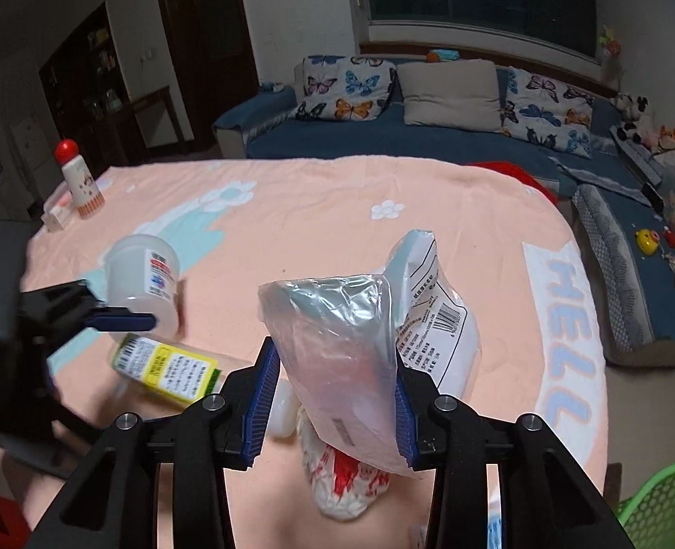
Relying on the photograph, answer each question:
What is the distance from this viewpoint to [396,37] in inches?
71.68

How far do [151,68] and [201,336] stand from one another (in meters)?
3.073

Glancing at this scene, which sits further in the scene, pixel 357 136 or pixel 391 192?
pixel 357 136

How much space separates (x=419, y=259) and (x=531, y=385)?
0.166 m

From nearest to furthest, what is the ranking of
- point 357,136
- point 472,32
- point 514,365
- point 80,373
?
point 514,365
point 80,373
point 357,136
point 472,32

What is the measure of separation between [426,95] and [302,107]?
0.763 m

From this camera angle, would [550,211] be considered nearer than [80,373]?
No

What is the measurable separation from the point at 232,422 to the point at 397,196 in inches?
14.40

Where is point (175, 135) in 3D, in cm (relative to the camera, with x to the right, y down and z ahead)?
(-161.8, -138.4, 244.9)

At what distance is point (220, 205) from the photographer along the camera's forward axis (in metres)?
0.427

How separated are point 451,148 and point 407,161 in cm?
102.0

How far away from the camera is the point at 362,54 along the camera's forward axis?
173.1cm

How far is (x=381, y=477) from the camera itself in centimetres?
13.2

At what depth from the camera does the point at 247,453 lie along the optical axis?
0.198 feet

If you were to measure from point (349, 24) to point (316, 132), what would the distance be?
905 mm

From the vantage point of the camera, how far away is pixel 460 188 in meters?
0.385

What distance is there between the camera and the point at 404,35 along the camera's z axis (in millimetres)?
1796

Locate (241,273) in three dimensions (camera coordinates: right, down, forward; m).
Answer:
(-0.105, -0.001, 0.318)

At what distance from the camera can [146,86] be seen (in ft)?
6.805

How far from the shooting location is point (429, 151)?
1.226 metres

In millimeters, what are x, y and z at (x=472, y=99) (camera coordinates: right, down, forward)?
(776, -989, 1370)

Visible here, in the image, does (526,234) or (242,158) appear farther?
(242,158)

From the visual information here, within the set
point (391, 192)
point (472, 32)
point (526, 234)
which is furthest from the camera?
point (472, 32)
